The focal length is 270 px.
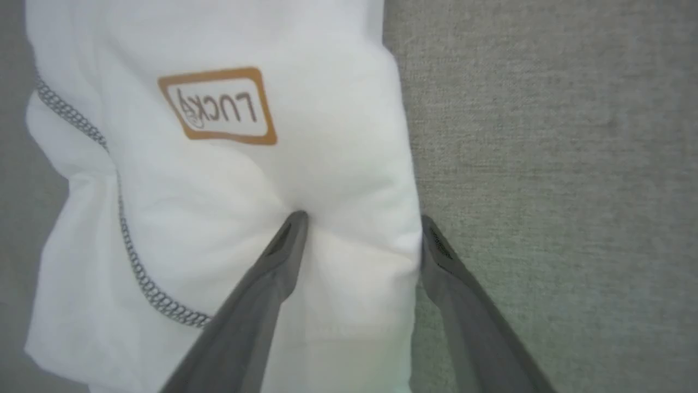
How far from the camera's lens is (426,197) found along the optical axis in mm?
100

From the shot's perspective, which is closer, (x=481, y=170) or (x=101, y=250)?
(x=481, y=170)

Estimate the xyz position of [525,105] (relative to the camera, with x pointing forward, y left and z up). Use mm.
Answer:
(89, -60, 30)

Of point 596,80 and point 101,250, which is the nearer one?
point 596,80

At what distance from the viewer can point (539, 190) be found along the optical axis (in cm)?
8.9

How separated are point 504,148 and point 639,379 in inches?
3.34

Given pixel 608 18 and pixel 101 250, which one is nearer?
pixel 608 18

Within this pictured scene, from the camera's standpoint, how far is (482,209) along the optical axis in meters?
0.095

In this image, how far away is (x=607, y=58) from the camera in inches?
3.21

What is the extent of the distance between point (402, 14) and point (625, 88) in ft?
0.253

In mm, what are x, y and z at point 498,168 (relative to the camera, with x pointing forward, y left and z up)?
(93, -52, 9)

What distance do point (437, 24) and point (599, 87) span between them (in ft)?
0.186

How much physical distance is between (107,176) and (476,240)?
0.172 meters

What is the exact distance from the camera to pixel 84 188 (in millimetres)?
128

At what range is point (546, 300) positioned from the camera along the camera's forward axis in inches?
3.49

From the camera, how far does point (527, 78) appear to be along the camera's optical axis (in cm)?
8.9

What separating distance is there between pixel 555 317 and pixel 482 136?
0.066 m

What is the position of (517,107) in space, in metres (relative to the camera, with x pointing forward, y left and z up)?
(0.090, -0.058, 0.030)

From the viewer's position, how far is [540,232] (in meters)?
0.089

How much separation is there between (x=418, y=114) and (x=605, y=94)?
2.31 inches

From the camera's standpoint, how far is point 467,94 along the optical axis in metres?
0.094
